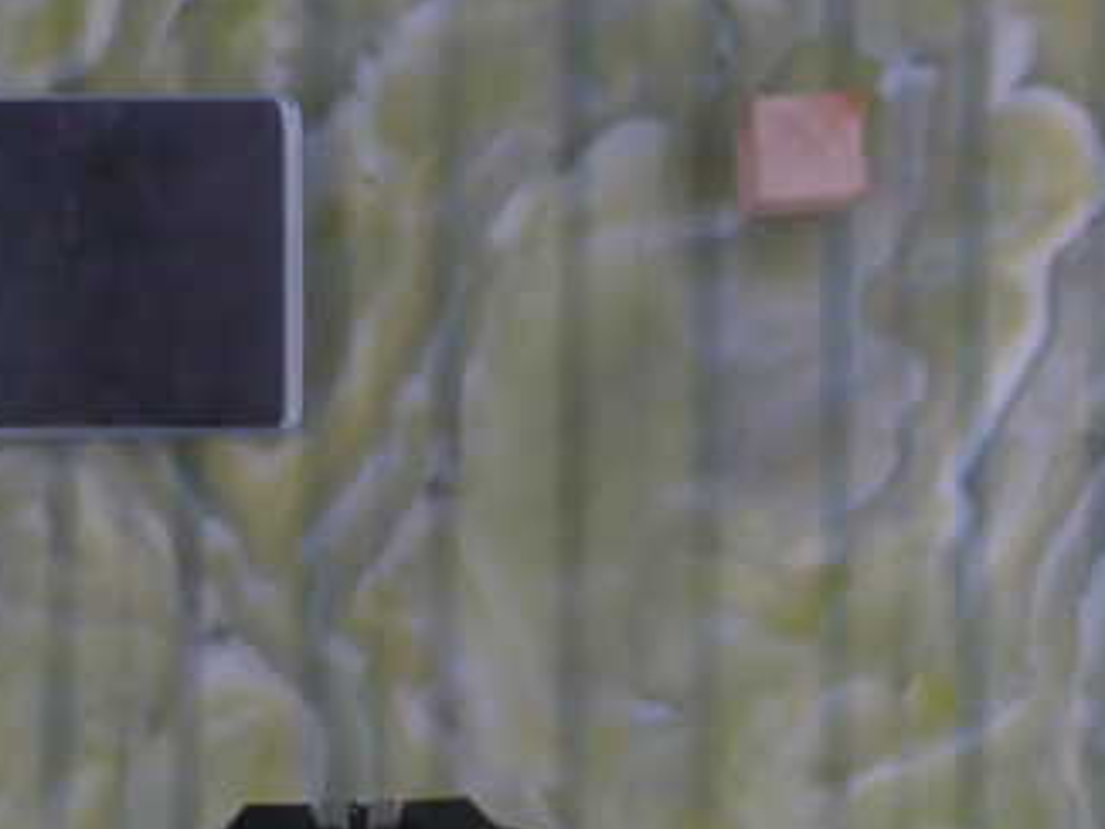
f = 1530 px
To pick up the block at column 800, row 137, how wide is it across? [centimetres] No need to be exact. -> 3 cm
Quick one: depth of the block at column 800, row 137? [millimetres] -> 447 mm
